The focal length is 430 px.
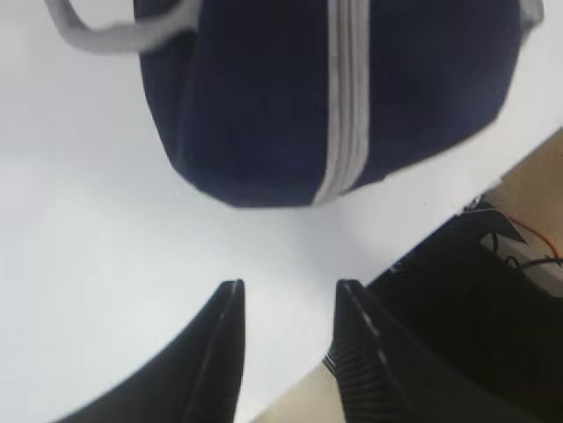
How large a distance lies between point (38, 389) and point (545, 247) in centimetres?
134.9

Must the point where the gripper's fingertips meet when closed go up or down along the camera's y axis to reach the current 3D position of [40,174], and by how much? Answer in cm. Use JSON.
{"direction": "up", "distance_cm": 5.4}

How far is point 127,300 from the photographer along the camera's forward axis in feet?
1.20

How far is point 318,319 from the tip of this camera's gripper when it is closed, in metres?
0.26

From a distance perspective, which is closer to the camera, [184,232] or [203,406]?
[203,406]

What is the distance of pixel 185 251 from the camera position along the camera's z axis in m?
0.37

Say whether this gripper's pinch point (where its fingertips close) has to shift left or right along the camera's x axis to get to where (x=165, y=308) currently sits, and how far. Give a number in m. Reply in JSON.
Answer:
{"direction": "left", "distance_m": 0.100}

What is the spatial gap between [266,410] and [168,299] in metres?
0.13

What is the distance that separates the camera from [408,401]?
0.215ft

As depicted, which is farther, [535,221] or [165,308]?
[535,221]

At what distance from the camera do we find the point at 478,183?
1.235 ft

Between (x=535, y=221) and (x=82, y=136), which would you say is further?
(x=535, y=221)

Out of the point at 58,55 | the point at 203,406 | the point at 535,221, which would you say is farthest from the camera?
the point at 535,221

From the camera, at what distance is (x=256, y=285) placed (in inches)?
14.57

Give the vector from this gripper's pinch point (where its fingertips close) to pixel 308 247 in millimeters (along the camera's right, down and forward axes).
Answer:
(20, 8, 252)

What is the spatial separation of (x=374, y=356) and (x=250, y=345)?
30.9 centimetres

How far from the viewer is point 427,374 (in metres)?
0.07

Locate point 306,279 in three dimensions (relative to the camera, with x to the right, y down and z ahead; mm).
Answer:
(22, 71, 372)

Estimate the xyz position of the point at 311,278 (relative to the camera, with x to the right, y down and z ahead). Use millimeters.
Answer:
(26, 70, 372)

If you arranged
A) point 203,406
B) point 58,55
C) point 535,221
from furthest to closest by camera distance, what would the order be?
point 535,221, point 58,55, point 203,406

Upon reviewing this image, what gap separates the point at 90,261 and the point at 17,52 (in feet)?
0.60

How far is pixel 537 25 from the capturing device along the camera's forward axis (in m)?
0.38

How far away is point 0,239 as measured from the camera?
1.181 feet

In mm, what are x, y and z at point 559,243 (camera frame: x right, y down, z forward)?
(822, 138, 1294)

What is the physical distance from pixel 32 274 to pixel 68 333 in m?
0.06

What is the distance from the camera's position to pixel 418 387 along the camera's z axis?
70 millimetres

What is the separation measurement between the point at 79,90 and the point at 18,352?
0.731ft
